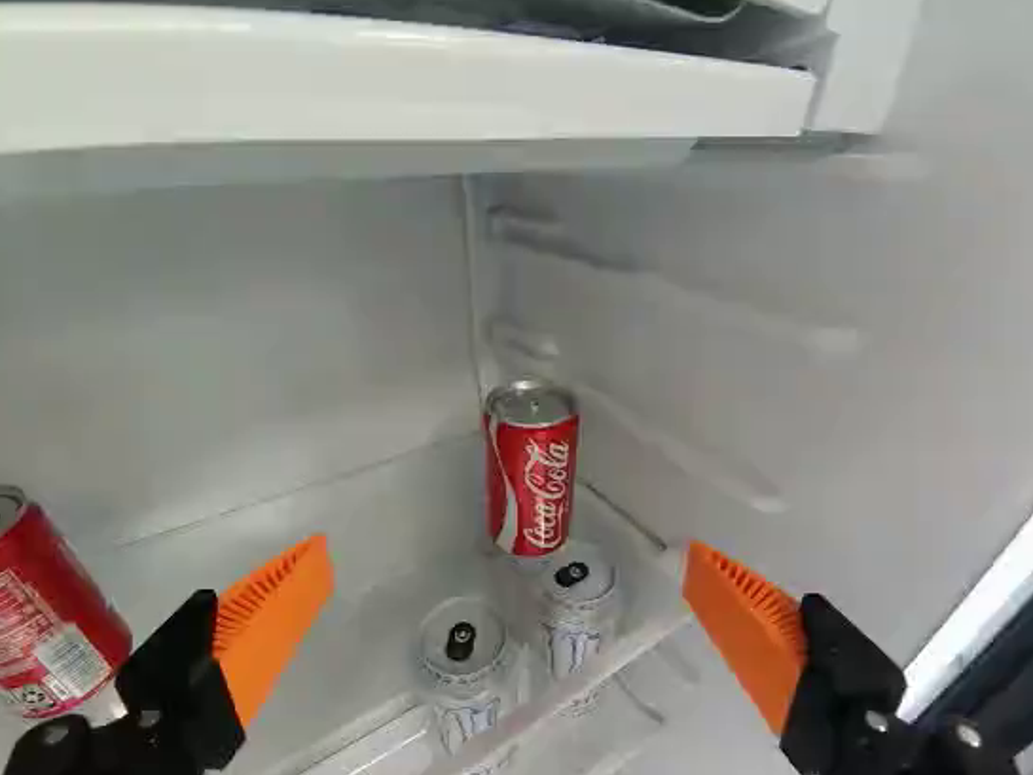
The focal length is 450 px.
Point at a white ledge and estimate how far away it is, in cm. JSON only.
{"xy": [342, 80], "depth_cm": 6.9}
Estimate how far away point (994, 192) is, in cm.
13.2
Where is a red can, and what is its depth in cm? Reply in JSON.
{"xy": [533, 474], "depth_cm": 26.0}
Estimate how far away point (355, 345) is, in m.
0.355
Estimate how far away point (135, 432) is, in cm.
29.5
